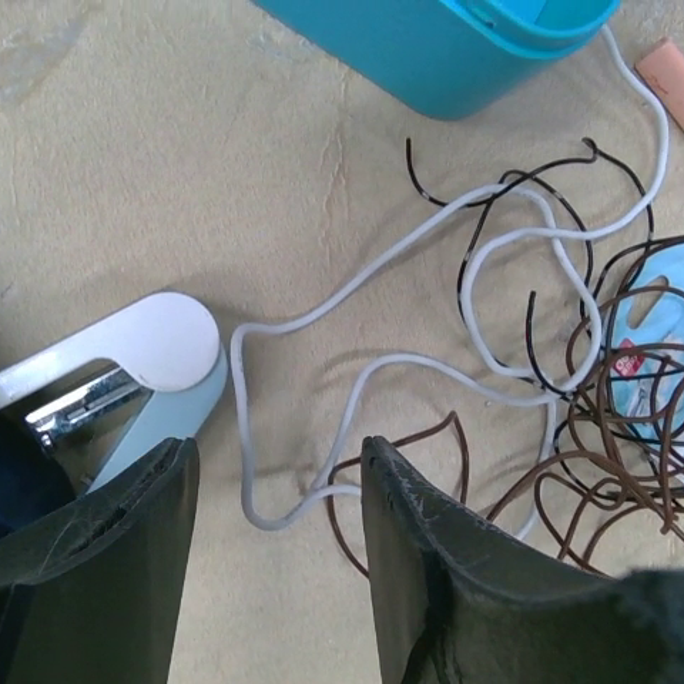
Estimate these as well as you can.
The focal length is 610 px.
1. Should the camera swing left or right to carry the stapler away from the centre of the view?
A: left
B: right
B
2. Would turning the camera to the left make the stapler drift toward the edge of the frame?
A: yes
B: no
B
